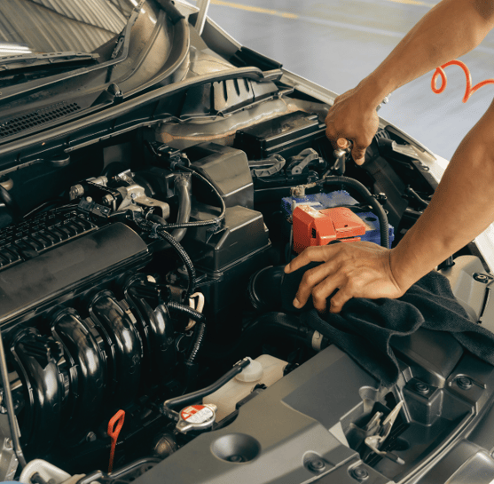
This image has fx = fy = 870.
Between the surface at 364,171 and the coolant reservoir, the nearer to the camera turns out to be the coolant reservoir.
Between the surface at 362,392 and the car battery near 333,226, the nearer to the camera turns out to be the surface at 362,392.
From the viewpoint of this photo, the surface at 0,122 is 1.42 metres away.
The camera sees the surface at 83,279 at a depth of 1.29 metres.
From the car battery near 333,226 to the coolant reservoir near 246,384 it is 0.32 metres.
A string stretched from the surface at 83,279 to the surface at 364,171 would measure 0.82 metres.
